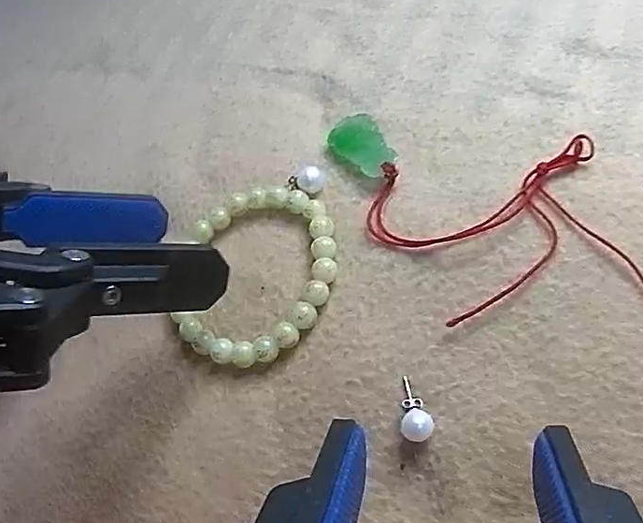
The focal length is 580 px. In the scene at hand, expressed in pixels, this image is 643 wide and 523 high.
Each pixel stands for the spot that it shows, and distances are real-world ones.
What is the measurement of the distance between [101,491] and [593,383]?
157 millimetres

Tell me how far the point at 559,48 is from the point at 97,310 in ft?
0.560

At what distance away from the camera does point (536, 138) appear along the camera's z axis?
0.169m

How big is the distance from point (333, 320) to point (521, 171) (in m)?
0.072

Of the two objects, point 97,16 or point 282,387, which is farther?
point 97,16

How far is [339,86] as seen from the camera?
20.9cm

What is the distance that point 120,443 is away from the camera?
0.178 m

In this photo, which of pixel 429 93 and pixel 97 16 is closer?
pixel 429 93

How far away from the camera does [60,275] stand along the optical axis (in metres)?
0.120

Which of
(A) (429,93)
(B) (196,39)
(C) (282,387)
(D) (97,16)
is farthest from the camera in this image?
(D) (97,16)

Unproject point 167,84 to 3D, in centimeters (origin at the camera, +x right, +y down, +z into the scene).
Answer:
(-7.2, -7.9, 24.7)

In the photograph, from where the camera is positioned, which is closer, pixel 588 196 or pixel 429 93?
pixel 588 196

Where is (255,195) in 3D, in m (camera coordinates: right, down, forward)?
(-0.023, -0.022, 0.193)

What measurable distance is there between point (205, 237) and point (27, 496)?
0.392ft

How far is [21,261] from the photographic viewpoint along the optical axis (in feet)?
0.388

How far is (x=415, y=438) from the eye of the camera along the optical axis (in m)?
0.140

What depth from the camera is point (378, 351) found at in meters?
0.159

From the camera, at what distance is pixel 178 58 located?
0.834 feet

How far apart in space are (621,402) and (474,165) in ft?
0.278

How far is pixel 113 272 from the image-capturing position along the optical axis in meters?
0.139

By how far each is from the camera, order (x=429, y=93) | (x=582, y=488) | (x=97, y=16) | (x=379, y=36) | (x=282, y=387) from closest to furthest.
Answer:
1. (x=582, y=488)
2. (x=282, y=387)
3. (x=429, y=93)
4. (x=379, y=36)
5. (x=97, y=16)

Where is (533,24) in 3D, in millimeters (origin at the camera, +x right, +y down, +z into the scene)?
(75, -90, 192)

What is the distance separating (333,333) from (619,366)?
0.264 ft
